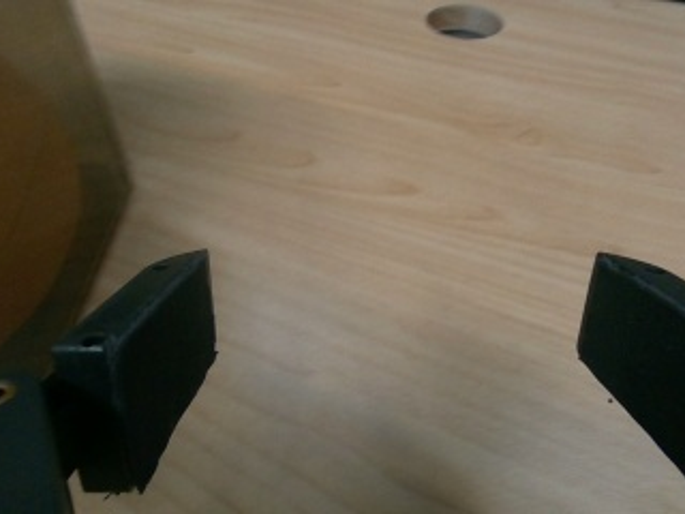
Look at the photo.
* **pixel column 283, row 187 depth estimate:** 20 centimetres
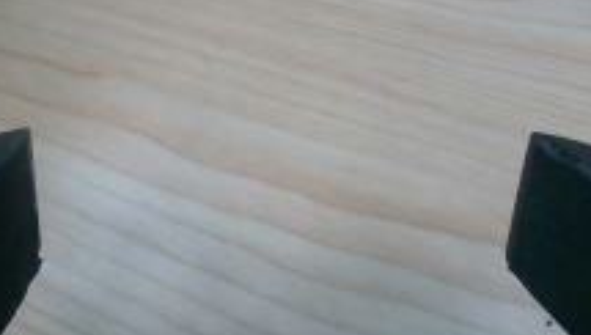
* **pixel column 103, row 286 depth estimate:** 14 centimetres
